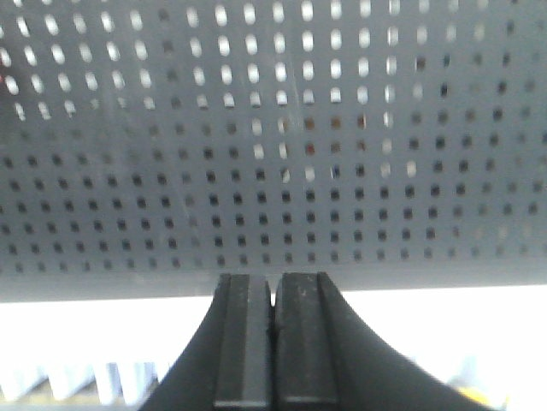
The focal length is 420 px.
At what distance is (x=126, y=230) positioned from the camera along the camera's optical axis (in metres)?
0.289

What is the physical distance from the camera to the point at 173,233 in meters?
0.289

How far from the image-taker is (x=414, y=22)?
0.237m

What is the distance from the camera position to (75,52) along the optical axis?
0.811 feet

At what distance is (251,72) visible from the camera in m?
0.249

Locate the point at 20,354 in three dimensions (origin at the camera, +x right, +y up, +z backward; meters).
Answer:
(-0.183, -0.117, -0.308)

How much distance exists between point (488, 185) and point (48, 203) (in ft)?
0.941

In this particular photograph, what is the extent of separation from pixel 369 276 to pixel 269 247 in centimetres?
7.4

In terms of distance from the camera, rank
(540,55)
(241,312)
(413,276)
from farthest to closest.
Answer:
(413,276)
(540,55)
(241,312)

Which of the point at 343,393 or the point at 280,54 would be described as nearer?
the point at 343,393

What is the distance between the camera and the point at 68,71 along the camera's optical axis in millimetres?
251

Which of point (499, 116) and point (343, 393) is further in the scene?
point (499, 116)

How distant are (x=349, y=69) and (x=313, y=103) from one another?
28 millimetres

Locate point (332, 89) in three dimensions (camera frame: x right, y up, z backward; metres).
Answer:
(0.036, 0.061, -0.251)

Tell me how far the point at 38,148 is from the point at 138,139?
0.212 ft

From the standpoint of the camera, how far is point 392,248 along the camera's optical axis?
290 mm

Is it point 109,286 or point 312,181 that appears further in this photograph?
point 109,286

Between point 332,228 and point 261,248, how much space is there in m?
0.051

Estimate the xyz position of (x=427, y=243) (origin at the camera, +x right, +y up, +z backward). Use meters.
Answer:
(0.105, -0.035, -0.287)

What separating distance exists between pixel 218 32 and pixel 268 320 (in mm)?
194

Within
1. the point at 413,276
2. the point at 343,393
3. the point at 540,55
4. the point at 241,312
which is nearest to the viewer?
the point at 343,393

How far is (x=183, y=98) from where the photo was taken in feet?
0.837

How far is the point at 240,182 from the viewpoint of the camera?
27.5 cm
